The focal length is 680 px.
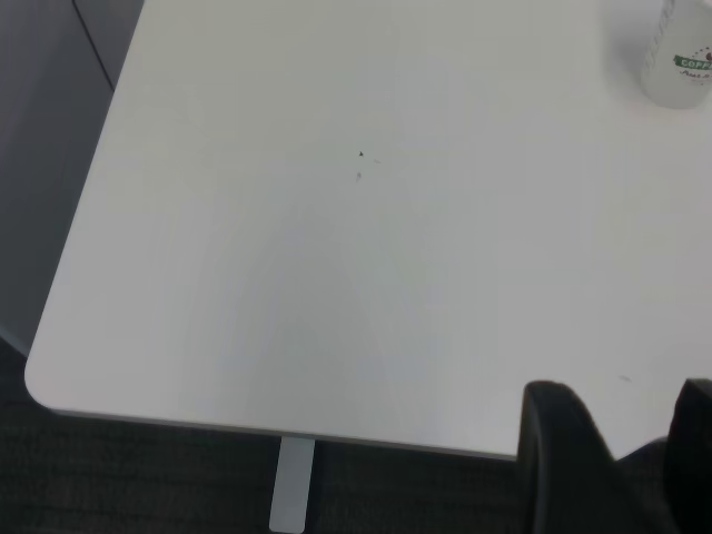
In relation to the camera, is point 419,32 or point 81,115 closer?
point 419,32

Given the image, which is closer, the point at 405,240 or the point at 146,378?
the point at 146,378

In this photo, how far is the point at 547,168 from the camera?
1.829ft

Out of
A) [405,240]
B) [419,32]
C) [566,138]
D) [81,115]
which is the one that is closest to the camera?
[405,240]

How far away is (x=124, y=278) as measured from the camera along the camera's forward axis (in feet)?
1.694

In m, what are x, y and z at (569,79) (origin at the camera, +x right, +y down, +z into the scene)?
(0.178, -0.170, 0.596)

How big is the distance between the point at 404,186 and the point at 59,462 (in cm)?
104.9

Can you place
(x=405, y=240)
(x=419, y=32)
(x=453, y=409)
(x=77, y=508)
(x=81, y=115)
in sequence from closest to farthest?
(x=453, y=409) → (x=405, y=240) → (x=419, y=32) → (x=81, y=115) → (x=77, y=508)

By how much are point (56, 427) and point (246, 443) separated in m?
0.369

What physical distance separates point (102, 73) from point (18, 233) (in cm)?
33.6

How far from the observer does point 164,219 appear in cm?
53.8

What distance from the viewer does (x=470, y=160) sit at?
22.10 inches

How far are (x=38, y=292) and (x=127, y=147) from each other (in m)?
0.540

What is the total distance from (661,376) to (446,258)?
0.566 ft

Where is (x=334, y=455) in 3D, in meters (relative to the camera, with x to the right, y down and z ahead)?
(-0.055, 0.342, 1.290)

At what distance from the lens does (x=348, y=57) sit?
60.7 centimetres

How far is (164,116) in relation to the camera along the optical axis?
0.580m

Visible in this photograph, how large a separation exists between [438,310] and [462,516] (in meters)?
0.855

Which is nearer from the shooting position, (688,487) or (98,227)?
(688,487)

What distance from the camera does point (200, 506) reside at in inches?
49.37

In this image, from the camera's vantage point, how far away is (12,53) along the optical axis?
0.886 meters

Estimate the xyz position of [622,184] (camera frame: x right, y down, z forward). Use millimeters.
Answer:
(208, -73, 551)

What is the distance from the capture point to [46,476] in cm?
128.4
